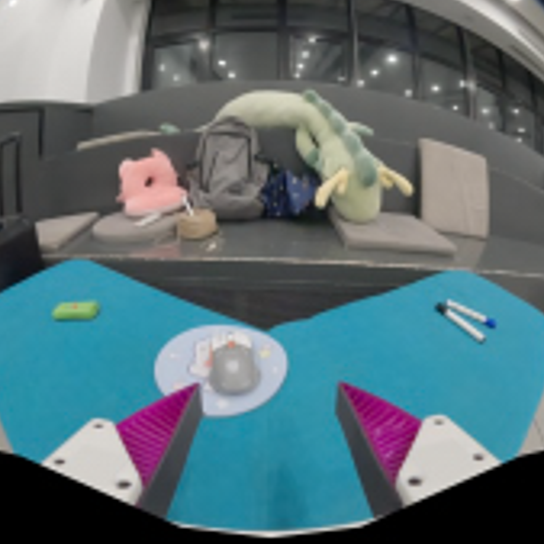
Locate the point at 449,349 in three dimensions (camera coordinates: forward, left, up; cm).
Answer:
(42.7, -32.4, -13.8)

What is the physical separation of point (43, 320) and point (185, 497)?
0.500m

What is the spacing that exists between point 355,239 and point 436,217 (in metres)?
0.640

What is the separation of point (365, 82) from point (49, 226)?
9.494ft

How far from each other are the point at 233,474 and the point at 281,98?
1.373m

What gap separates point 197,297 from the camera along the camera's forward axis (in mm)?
839

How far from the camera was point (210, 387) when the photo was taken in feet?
1.154

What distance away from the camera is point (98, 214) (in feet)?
3.996

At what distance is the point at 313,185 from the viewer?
111.8 centimetres

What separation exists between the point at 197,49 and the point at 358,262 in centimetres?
268.6

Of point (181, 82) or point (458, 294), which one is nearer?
point (458, 294)

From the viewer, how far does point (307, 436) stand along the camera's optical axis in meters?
0.288

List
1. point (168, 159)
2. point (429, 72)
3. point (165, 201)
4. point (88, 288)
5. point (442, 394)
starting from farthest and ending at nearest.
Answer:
point (429, 72)
point (168, 159)
point (165, 201)
point (88, 288)
point (442, 394)

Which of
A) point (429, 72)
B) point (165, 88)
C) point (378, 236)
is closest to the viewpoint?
point (378, 236)

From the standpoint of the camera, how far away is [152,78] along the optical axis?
6.982 ft

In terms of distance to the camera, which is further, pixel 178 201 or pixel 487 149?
pixel 487 149

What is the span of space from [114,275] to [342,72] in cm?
276.1

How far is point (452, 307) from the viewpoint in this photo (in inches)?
21.66

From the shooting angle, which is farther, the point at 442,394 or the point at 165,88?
the point at 165,88

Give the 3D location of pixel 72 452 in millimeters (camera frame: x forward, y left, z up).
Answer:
(66, 74, -66)

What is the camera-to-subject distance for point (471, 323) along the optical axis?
0.500m

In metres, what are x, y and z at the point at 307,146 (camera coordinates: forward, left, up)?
(1.133, -0.153, 0.546)

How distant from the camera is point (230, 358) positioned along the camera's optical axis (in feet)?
1.146
